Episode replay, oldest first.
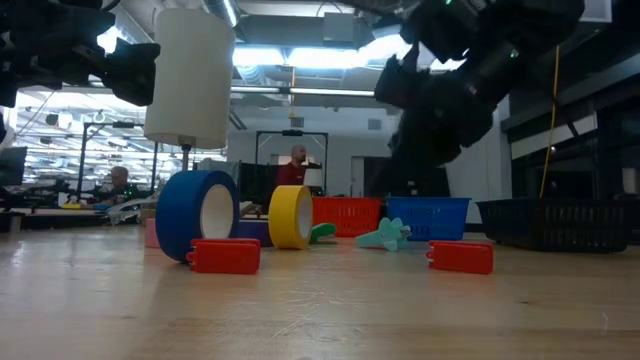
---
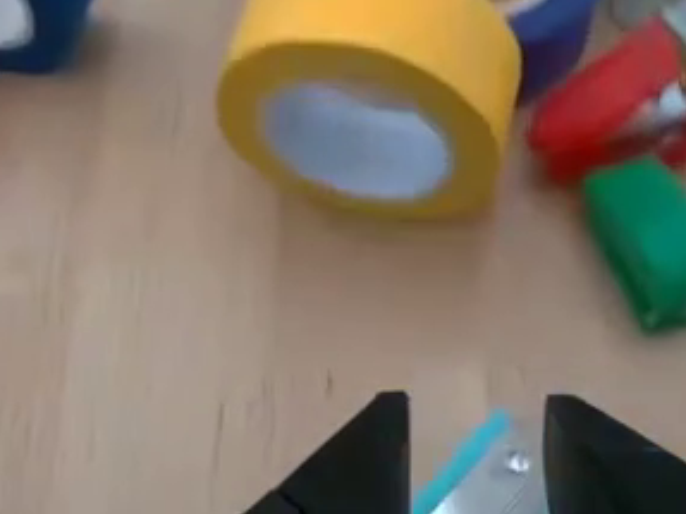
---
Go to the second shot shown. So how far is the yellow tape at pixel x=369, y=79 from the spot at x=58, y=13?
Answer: approximately 96 mm
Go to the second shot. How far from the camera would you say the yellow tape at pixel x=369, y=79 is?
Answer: approximately 144 mm
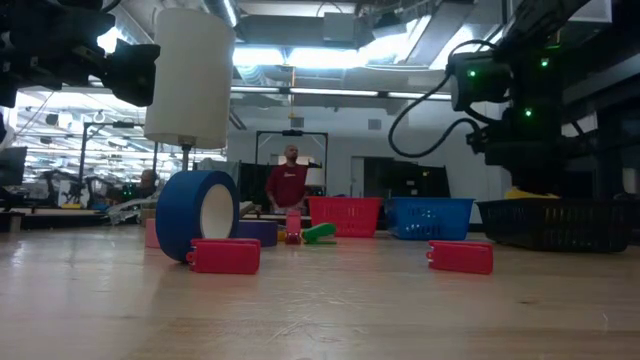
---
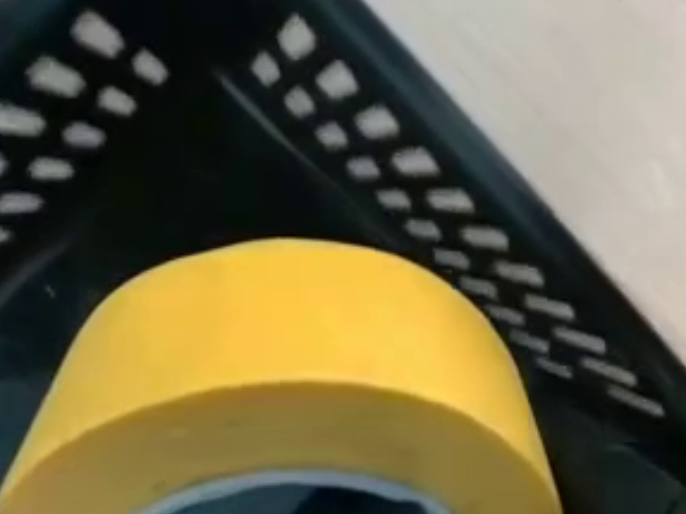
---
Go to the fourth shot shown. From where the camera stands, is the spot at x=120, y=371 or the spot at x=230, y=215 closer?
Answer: the spot at x=120, y=371
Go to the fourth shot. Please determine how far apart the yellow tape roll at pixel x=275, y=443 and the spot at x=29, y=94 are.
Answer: approximately 51 mm
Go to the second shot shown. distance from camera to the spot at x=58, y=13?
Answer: approximately 198 mm
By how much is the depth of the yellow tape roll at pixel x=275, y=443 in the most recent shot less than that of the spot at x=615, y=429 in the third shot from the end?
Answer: 21 mm
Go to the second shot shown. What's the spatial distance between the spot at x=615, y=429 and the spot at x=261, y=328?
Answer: approximately 104 mm
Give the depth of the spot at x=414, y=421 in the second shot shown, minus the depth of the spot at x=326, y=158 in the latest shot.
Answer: 37 mm
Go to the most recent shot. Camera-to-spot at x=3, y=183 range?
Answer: approximately 103 mm
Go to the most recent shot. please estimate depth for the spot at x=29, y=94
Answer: approximately 90 mm
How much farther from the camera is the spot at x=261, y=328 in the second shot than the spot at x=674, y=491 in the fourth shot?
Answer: 106 mm
